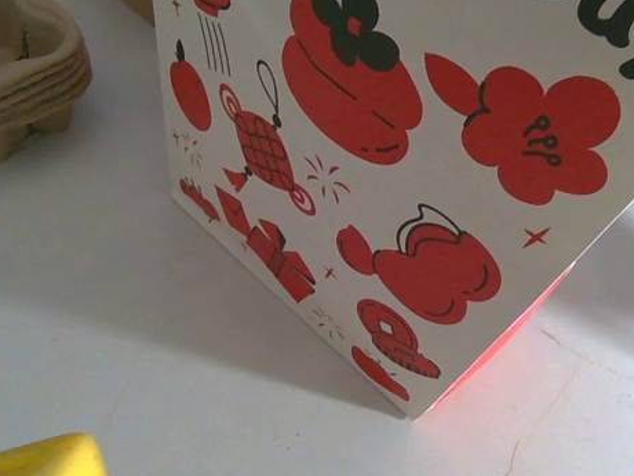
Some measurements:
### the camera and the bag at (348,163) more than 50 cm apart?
No.

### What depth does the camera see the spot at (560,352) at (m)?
That's 0.336 m.

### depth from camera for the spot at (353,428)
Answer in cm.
It's roughly 29.0 cm from the lens.

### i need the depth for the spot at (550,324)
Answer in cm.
Roughly 34.7 cm from the viewpoint.

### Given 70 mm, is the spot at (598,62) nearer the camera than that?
No.

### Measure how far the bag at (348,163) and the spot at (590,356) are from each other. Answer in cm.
Roughly 23.6 cm.

